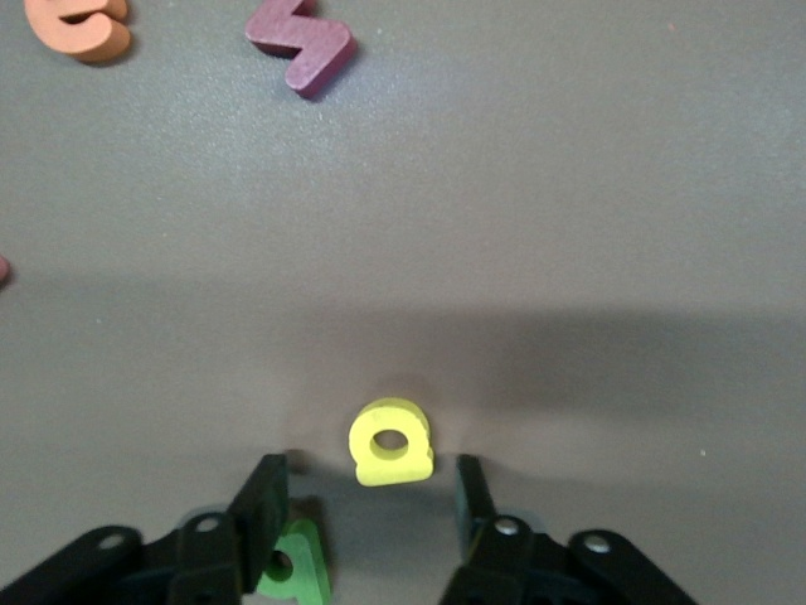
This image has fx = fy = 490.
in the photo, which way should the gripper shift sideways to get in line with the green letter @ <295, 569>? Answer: left
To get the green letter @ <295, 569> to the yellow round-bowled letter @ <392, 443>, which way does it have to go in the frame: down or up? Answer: up
